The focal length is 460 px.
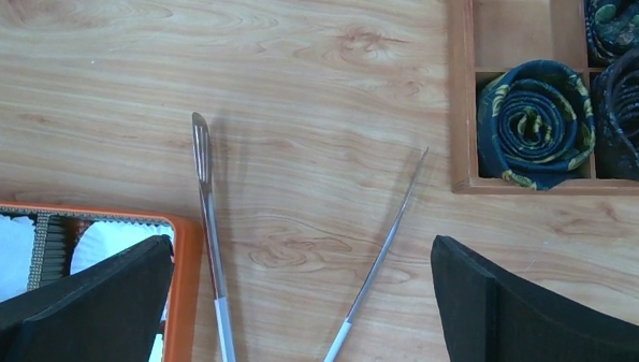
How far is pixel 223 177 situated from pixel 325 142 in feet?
0.295

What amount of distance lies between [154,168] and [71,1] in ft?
0.568

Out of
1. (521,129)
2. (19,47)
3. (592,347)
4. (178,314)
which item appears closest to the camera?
(592,347)

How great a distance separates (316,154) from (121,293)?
28.2 centimetres

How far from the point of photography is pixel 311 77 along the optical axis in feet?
1.297

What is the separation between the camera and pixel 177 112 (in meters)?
0.394

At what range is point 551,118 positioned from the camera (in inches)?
13.54

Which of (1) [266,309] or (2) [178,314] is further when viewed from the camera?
(1) [266,309]

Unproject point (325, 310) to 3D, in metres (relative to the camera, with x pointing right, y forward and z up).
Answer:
(0.005, 0.366, -0.103)

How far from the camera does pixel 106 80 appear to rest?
399 millimetres

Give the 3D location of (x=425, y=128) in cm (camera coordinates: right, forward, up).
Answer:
(8.9, 38.6, 4.4)

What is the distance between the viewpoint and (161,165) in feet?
1.270

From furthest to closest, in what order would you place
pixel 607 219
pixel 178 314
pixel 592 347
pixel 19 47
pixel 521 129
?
1. pixel 19 47
2. pixel 607 219
3. pixel 521 129
4. pixel 178 314
5. pixel 592 347

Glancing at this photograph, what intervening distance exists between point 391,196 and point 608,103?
0.165 meters

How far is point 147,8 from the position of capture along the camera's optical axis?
0.409 meters

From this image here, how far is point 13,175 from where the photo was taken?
0.389m

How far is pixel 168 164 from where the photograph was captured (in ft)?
1.270

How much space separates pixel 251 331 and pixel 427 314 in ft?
0.460

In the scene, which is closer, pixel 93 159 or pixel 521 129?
pixel 521 129

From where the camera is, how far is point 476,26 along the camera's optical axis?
0.395 m

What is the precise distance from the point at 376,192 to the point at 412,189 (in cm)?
3.0

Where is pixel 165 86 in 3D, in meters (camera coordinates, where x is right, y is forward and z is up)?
(-0.132, 0.397, 0.081)

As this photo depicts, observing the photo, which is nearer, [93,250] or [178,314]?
[178,314]
